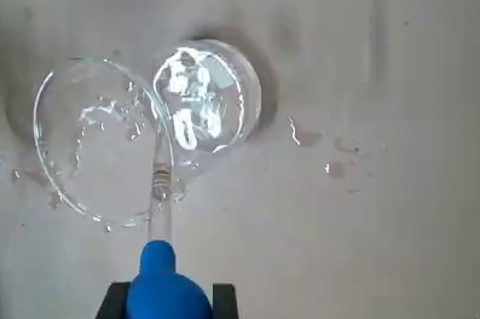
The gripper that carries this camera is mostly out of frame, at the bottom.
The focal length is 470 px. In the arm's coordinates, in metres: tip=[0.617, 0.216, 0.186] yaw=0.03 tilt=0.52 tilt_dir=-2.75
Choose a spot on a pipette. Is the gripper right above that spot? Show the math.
Pipette: at (163, 250)
Where the gripper would land: (318, 152)
Error right in the picture ≈ -0.008 m
Error up in the picture ≈ 0.015 m, ignoring height (the point only appears below the landing spot because of the viewpoint)
Picture right, in the arm's axes = (cos(yaw), sin(yaw)) = (cos(0.03), sin(0.03)) = (1.000, 0.030)
Picture up, in the arm's axes = (-sin(yaw), cos(yaw)) = (-0.030, 1.000)
Move = error right · picture right + error up · picture up = -0.008 · (1.000, 0.030) + 0.015 · (-0.030, 1.000) = (-0.008, 0.015) m
New position = tip + move = (0.617, 0.216) + (-0.008, 0.015) = (0.609, 0.231) m
Length of the move = √((-0.008)² + 0.015²) = 0.017 m
Lined up (within 0.02 m)? 0.017 < 0.02, so yes
